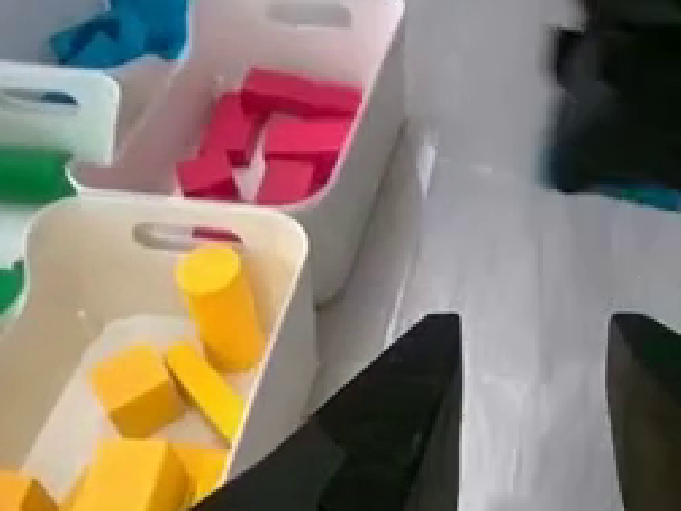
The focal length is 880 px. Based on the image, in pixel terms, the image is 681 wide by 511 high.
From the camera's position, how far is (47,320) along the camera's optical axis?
1.442 ft

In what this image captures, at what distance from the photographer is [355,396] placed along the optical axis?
0.083m

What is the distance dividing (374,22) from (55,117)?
0.198 metres

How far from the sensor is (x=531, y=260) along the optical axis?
18.67 inches

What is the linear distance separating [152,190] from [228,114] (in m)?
0.076

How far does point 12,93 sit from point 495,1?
0.348 m

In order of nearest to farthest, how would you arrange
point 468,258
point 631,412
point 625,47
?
point 631,412 → point 625,47 → point 468,258

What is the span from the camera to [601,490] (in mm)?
380

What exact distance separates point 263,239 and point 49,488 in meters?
0.148

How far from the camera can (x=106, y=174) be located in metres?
0.479

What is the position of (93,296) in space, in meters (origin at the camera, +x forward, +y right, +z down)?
(0.464, -0.124, 0.020)

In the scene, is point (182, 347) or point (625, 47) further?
point (182, 347)

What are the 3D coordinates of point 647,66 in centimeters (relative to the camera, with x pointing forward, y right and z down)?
(23.5, 8.6, -5.3)

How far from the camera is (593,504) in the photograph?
0.377 m

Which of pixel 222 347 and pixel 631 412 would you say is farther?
pixel 222 347

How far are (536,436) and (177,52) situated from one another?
357mm

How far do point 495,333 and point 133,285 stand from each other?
187 millimetres

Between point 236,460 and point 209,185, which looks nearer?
point 236,460

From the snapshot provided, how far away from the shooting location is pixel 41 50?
24.60 inches

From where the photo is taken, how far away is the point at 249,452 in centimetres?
34.9

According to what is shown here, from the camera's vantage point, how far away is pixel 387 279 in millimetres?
480

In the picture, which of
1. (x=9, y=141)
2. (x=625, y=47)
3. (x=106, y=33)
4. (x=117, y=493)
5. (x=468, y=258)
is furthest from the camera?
(x=106, y=33)

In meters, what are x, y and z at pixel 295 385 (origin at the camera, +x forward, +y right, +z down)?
(0.399, -0.019, 0.057)
